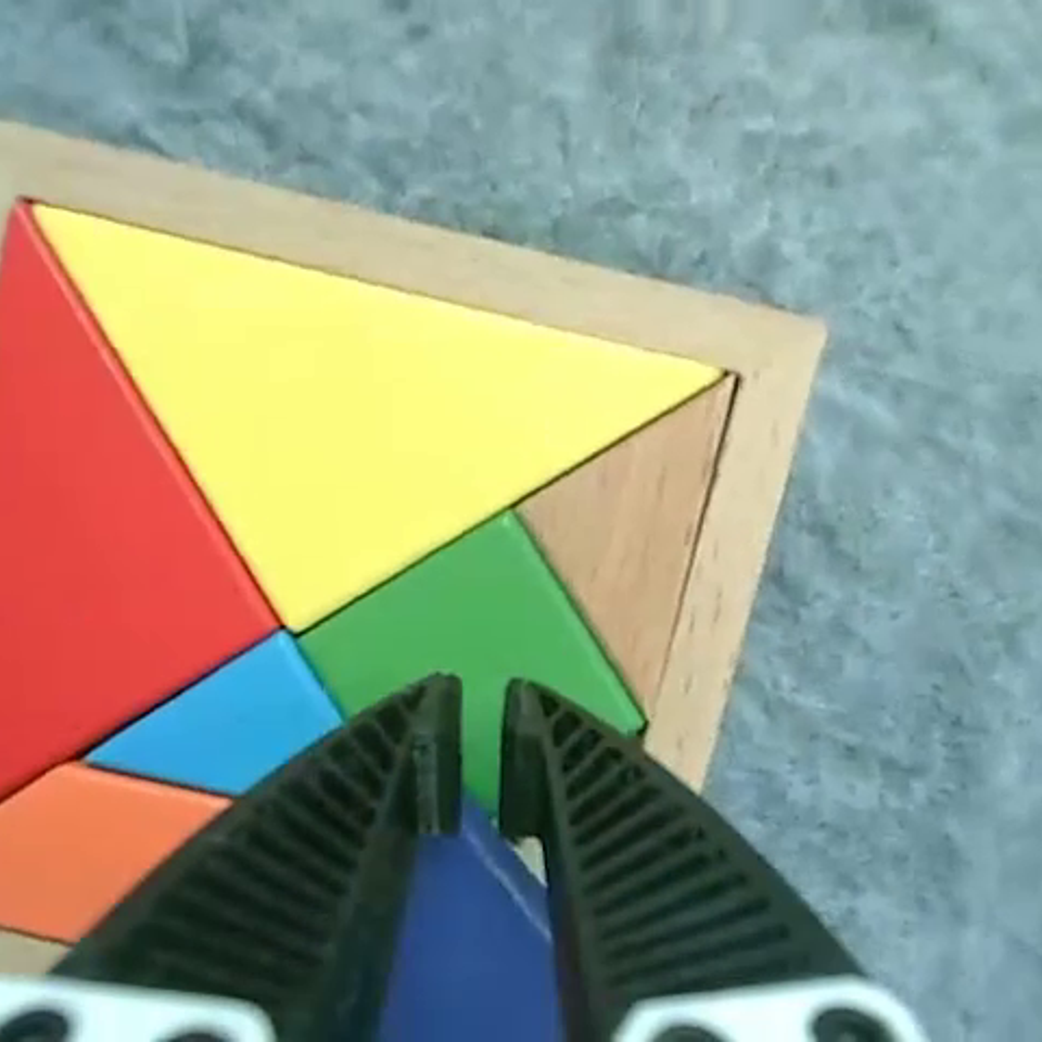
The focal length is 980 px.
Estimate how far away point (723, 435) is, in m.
0.13
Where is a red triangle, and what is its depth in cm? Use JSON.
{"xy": [53, 565], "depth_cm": 13.6}
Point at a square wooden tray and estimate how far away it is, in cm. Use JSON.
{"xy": [758, 511], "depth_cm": 13.3}
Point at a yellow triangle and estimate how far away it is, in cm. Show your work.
Position in the image: (357, 413)
Endpoints: (296, 627), (378, 288)
Size in pixels = sqrt((378 - 296)^2 + (627 - 288)^2) = 349 px
True size ≈ 4.8 cm
Distance = focal length * true size / size in pixels = 980 * 4.8 / 349 = 13.5 cm
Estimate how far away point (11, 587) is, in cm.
13.7
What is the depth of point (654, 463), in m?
0.13
